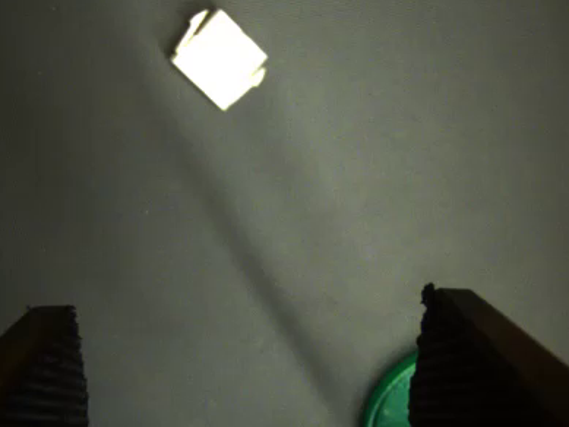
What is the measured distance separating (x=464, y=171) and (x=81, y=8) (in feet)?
0.480

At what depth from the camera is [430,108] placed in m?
0.315

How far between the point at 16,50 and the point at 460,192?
0.534 feet

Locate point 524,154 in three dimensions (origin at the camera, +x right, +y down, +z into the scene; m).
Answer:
(0.087, -0.021, 0.329)

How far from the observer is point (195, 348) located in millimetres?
328

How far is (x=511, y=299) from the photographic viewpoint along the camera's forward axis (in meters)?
0.349

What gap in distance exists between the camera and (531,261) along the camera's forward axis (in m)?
0.345

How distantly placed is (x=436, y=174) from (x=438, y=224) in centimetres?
1.9

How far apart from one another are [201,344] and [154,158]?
2.91 inches

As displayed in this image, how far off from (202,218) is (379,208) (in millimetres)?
64

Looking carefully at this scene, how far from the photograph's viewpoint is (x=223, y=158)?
30.4cm

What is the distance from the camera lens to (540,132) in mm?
328

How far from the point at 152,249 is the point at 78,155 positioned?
1.68 inches

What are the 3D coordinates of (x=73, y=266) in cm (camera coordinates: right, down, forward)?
(-7.4, 1.9, 30.8)

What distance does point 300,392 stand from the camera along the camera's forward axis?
344 millimetres

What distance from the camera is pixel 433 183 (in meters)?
0.325

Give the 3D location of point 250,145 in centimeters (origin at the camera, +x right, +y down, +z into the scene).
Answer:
(-1.2, -2.3, 30.4)

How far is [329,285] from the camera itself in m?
0.331
